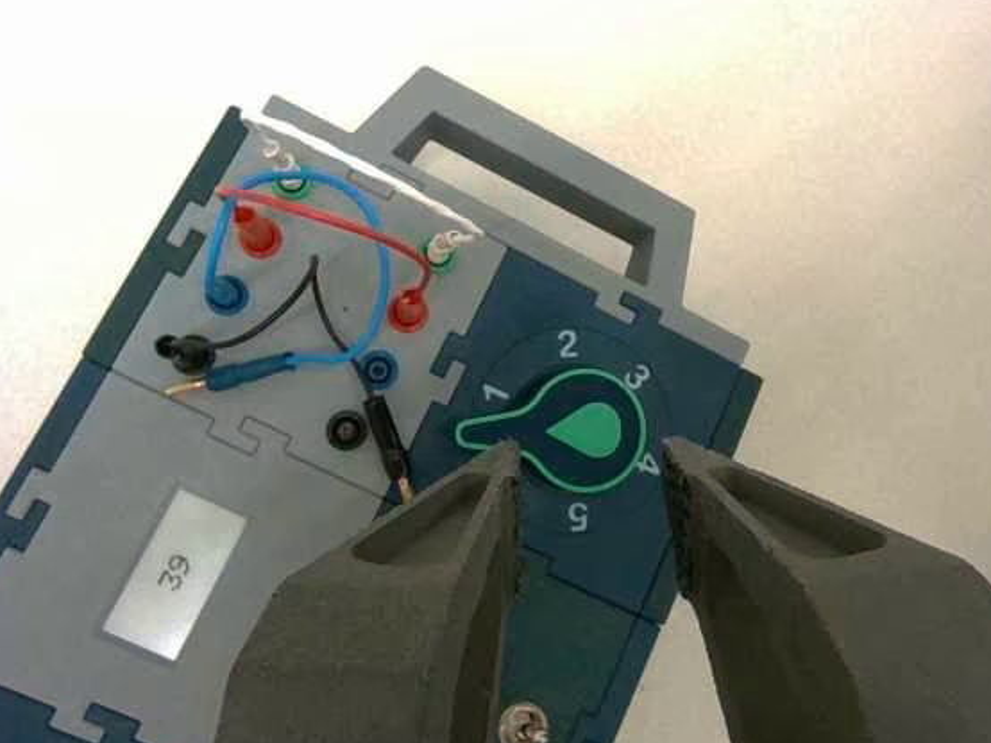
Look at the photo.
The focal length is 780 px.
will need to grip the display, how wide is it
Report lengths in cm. Maybe 2.6 centimetres.
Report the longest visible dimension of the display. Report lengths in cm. I'd guess 5.1 centimetres.
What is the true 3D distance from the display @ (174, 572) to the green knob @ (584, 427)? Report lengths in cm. Close to 14.6 centimetres.
